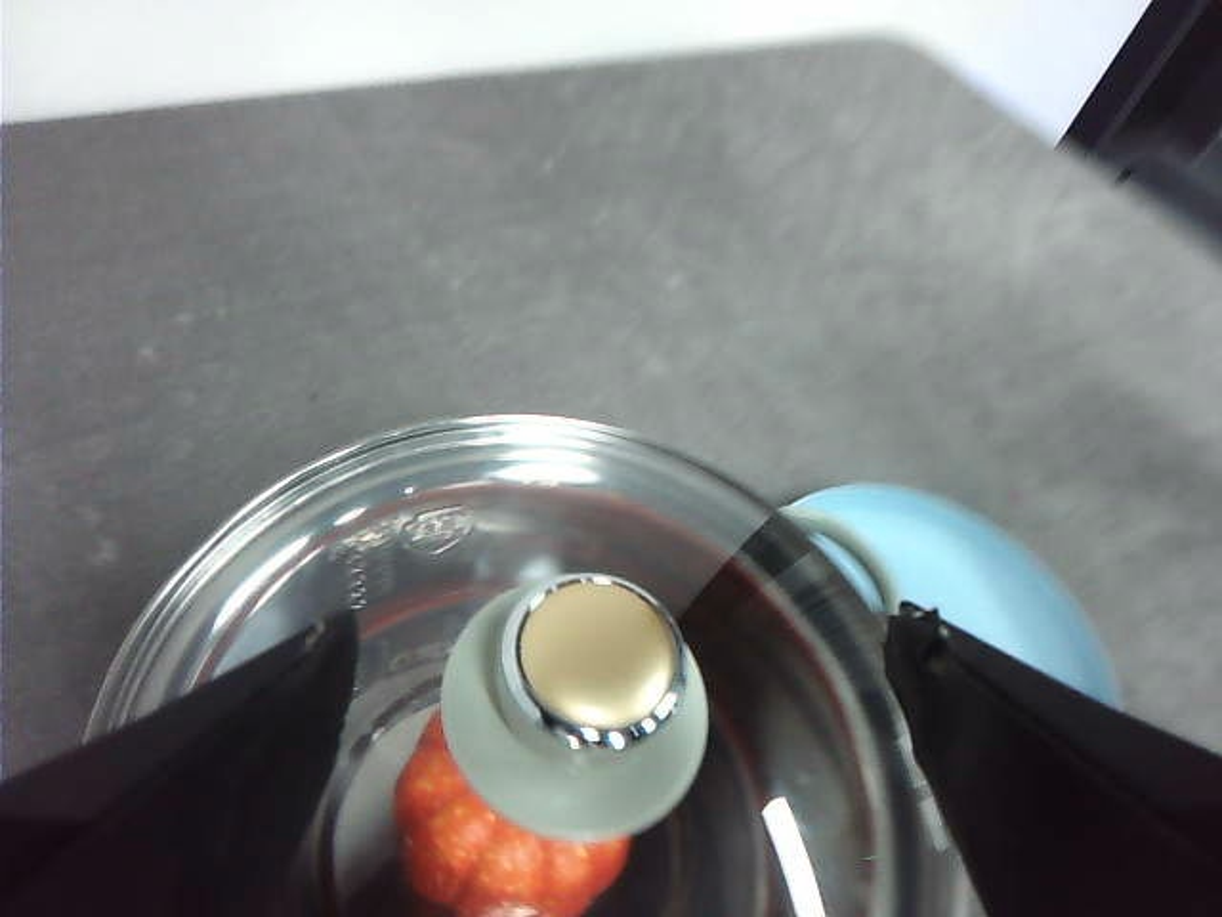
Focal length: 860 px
Measured across, the knob comes to 1.6 inches.
